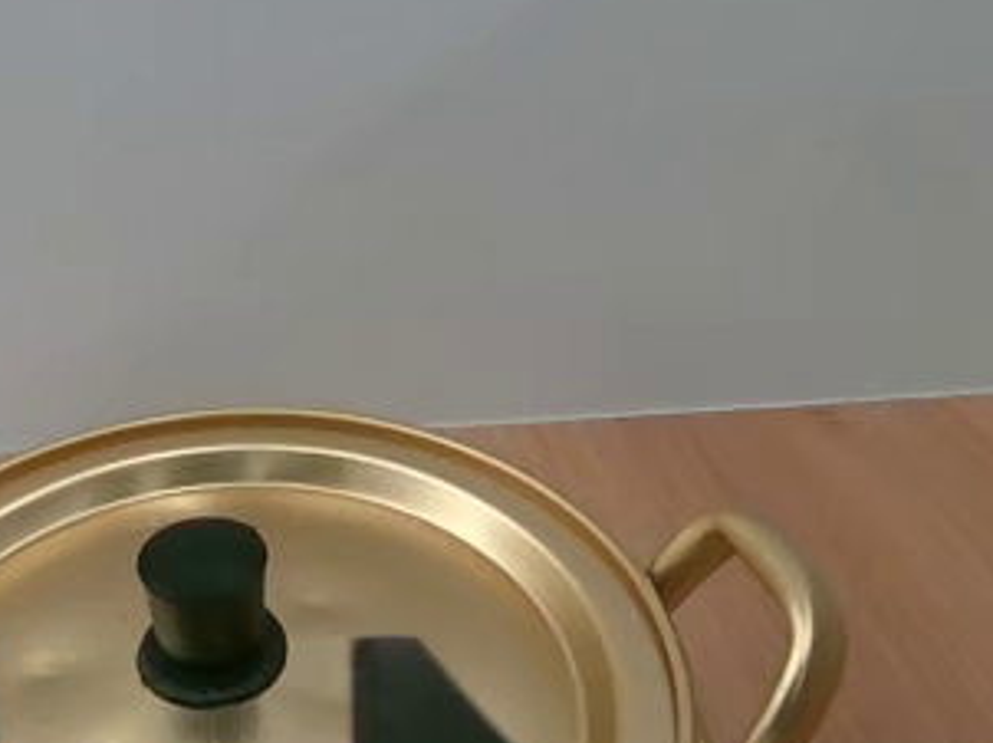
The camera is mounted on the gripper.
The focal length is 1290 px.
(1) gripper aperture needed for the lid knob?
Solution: 0.020 meters
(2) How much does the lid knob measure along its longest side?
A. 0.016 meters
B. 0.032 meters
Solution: B.
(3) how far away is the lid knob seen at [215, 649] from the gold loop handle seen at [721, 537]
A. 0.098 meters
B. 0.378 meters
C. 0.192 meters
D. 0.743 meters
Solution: A.
